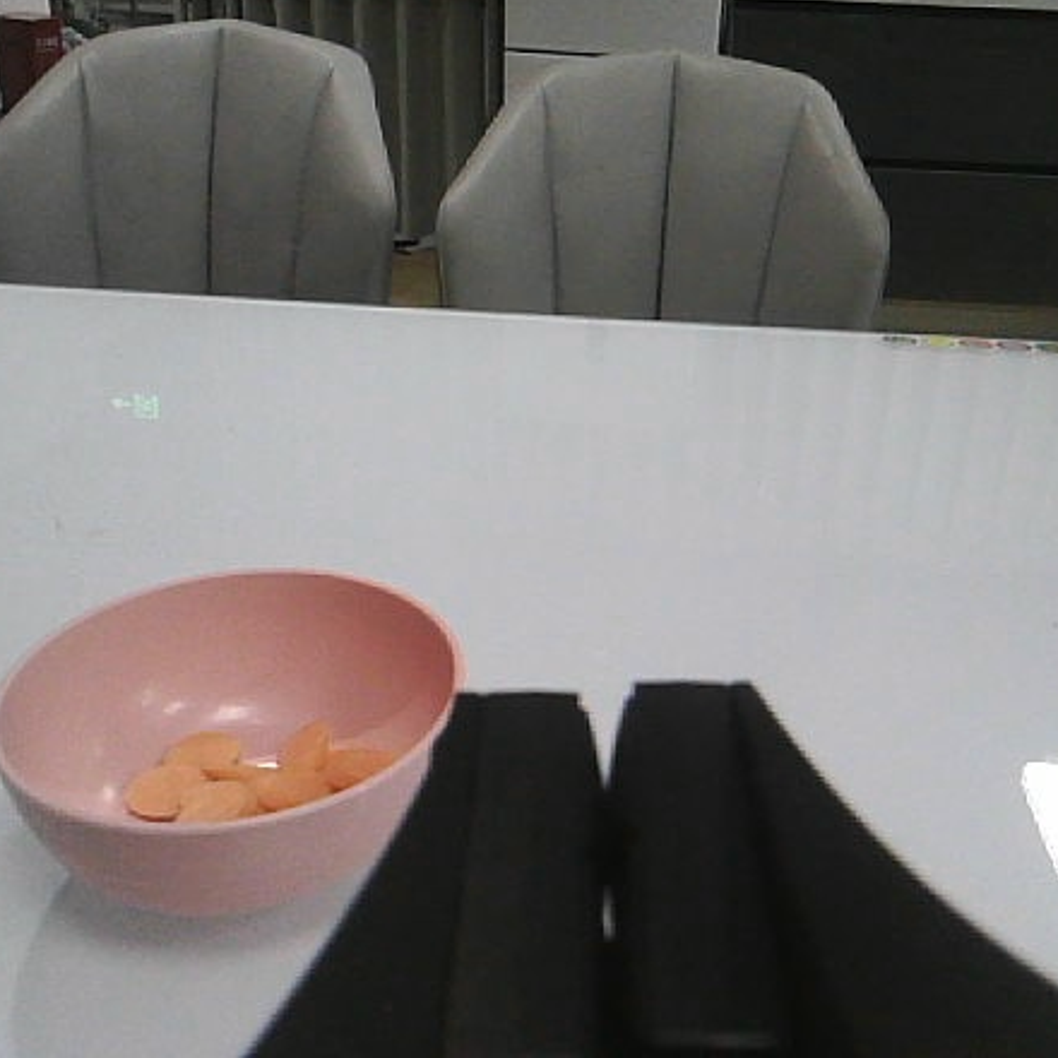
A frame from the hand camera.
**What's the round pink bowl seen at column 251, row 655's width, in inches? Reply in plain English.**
Side to side, the width of the round pink bowl seen at column 251, row 655 is about 5.1 inches.

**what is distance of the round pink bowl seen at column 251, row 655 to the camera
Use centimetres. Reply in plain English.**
The depth of the round pink bowl seen at column 251, row 655 is 41.2 centimetres.

